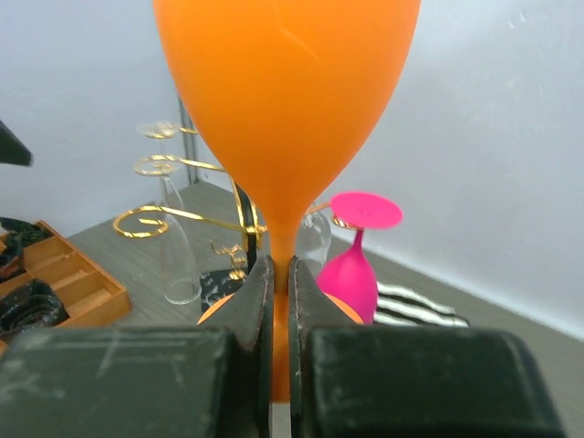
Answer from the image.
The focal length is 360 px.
**Question:** farther from camera: the spot at pixel x=499, y=192 than the spot at pixel x=354, y=20?
A: No B: Yes
**Answer:** B

**Question:** Estimate the distance from the camera to the spot at pixel x=39, y=194.
A: 38.5 cm B: 78.3 cm
**Answer:** B

**Question:** what's the real distance the spot at pixel x=101, y=16 to the spot at pixel x=354, y=20
A: 26.4 cm B: 59.2 cm C: 88.7 cm D: 39.6 cm
**Answer:** C

**Question:** i need the depth for the spot at pixel x=361, y=172
A: 274.1 cm B: 76.4 cm C: 144.7 cm
**Answer:** B

**Question:** Depth reading at the spot at pixel x=495, y=123?
A: 39.4 cm B: 57.5 cm
**Answer:** B

**Question:** Which object lies further away from the lens, the spot at pixel x=101, y=16 or the spot at pixel x=351, y=57?
A: the spot at pixel x=101, y=16 B: the spot at pixel x=351, y=57
**Answer:** A

**Question:** So how far is the spot at pixel x=495, y=123 from the spot at pixel x=39, y=194?
A: 51.2 cm B: 91.3 cm
**Answer:** B

